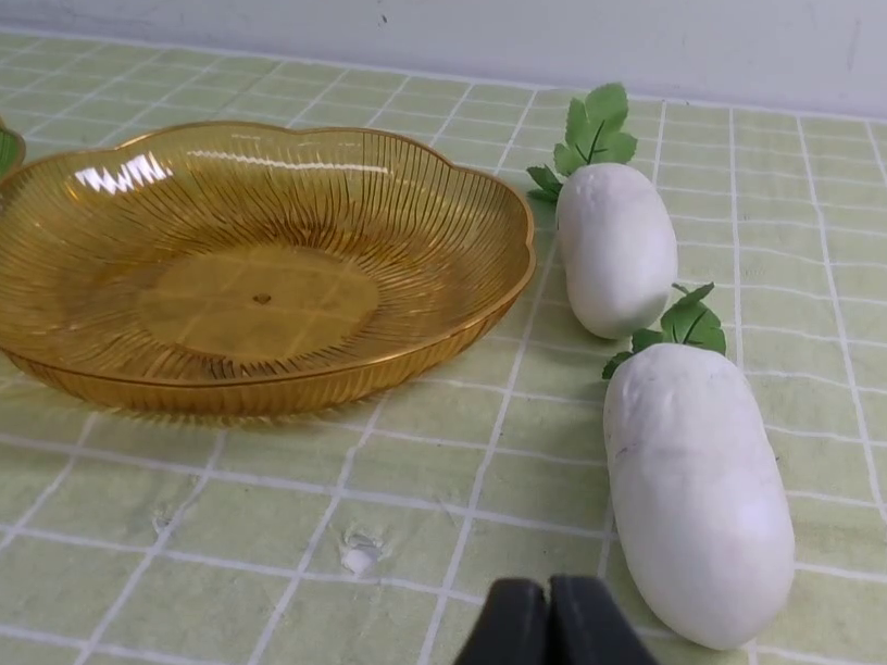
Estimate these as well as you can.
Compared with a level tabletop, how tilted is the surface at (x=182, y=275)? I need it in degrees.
3 deg
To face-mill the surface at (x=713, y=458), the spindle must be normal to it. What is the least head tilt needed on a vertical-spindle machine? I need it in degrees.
8 deg
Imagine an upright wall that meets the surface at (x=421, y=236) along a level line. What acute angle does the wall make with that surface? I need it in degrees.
57 deg
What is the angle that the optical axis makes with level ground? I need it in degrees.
31 deg
